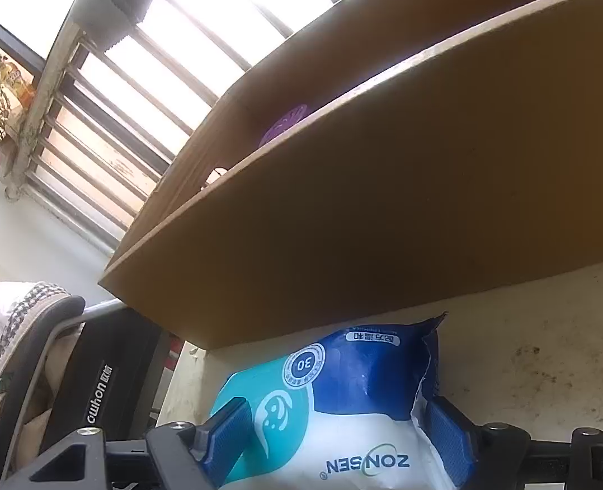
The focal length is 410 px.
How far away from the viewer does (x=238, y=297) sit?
0.253m

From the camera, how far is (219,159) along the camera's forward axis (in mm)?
424

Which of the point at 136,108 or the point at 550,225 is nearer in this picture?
the point at 550,225

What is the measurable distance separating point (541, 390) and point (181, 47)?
0.879 meters

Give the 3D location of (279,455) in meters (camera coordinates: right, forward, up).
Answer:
(-0.007, 0.110, -0.061)

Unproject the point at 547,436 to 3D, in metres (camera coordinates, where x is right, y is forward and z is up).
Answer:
(0.090, 0.121, -0.068)

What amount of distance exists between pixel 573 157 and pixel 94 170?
1.301 m

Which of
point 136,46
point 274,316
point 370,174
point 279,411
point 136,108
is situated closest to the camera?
point 279,411

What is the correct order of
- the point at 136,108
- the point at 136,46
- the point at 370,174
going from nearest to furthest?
the point at 370,174
the point at 136,46
the point at 136,108

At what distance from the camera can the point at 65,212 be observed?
1.389 meters

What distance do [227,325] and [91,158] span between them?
41.47 inches

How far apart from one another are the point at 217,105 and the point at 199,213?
28.8 cm

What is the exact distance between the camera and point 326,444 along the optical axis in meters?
0.103

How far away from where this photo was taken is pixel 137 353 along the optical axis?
564 mm

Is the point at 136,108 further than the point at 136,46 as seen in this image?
Yes

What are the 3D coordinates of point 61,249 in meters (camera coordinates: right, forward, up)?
(-0.943, 1.442, 0.015)

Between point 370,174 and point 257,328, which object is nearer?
point 370,174

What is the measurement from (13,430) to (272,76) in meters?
0.517

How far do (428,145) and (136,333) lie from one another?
0.549 m

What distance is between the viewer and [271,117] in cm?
46.8

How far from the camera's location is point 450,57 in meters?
0.107

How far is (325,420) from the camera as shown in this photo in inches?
4.32

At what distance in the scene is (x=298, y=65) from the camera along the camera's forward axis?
16.07 inches
